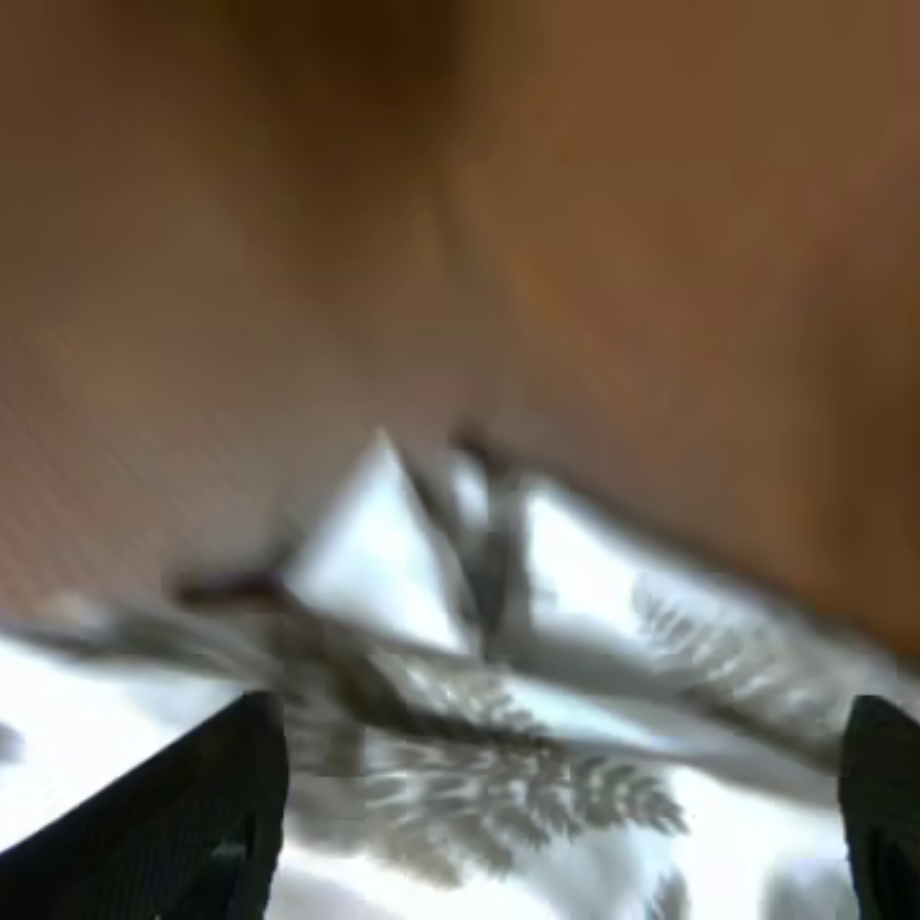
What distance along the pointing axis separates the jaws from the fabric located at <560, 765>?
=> 10.1 cm
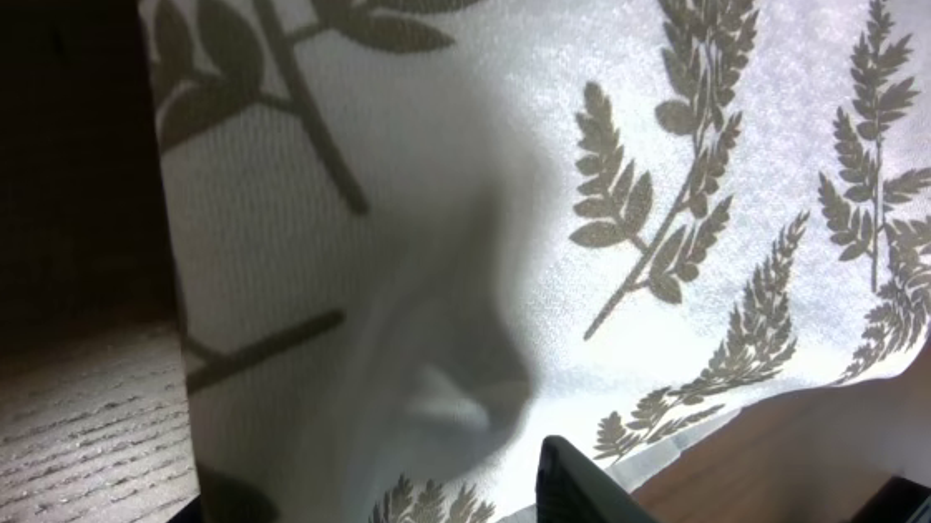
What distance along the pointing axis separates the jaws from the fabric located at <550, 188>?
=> 4.4 cm
